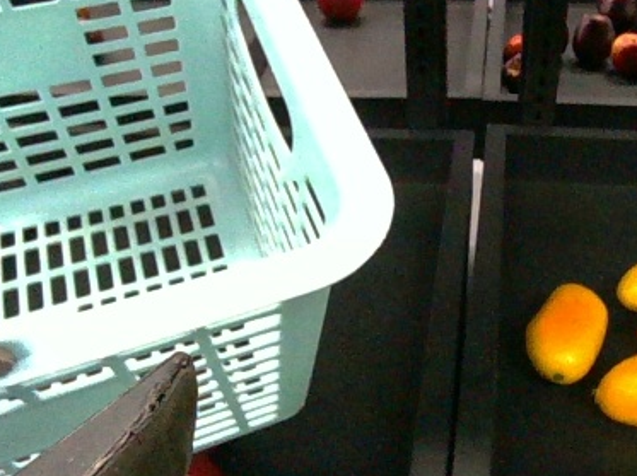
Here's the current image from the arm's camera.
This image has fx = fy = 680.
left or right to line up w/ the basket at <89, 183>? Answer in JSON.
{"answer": "left"}
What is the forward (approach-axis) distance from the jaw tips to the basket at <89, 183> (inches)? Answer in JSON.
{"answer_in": 13.2}
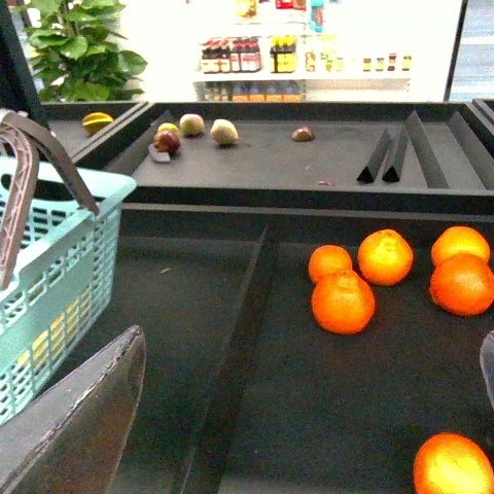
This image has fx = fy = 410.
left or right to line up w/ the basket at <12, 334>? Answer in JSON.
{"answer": "left"}
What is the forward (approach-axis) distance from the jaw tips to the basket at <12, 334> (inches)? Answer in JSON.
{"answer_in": 7.6}
